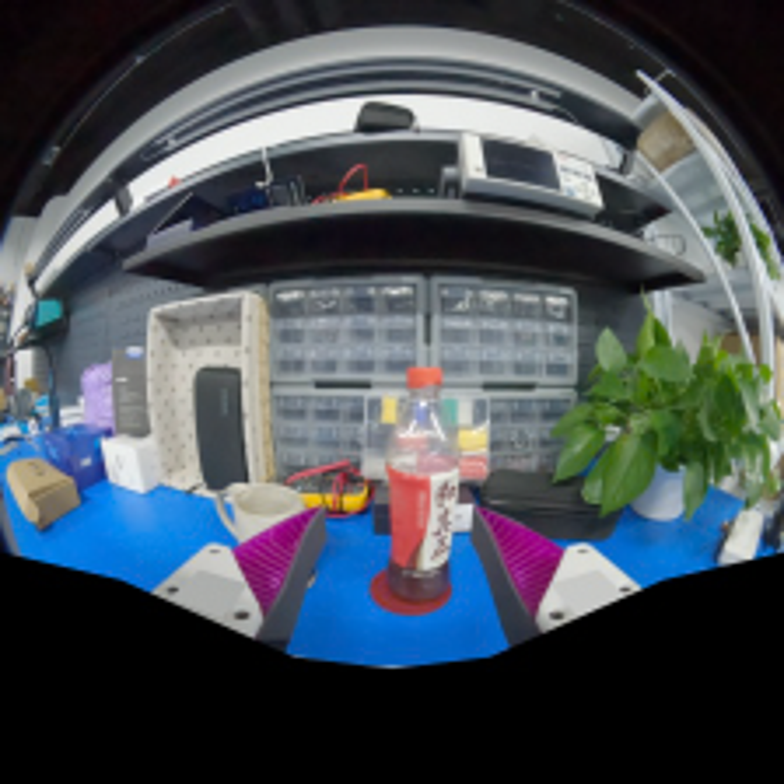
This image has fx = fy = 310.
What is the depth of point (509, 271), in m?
0.629
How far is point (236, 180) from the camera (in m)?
0.483
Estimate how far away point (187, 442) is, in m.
0.536
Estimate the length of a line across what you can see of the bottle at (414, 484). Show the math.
True size ~ 5.2 cm
Edge pixels: (390, 484), (456, 484)
Apparent size = 456 - 390 = 66 px
